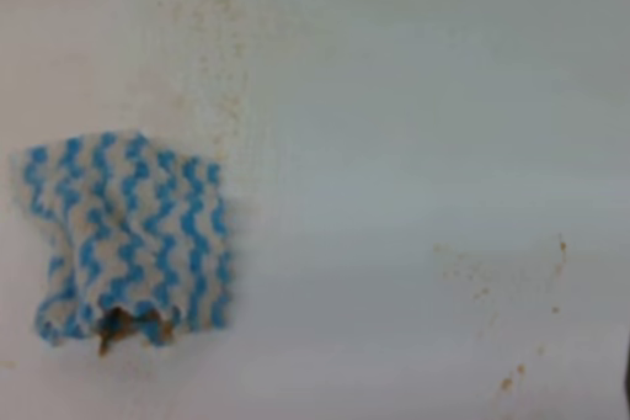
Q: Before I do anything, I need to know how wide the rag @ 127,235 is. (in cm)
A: 7.1 cm
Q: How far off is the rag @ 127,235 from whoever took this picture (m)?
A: 0.292 m
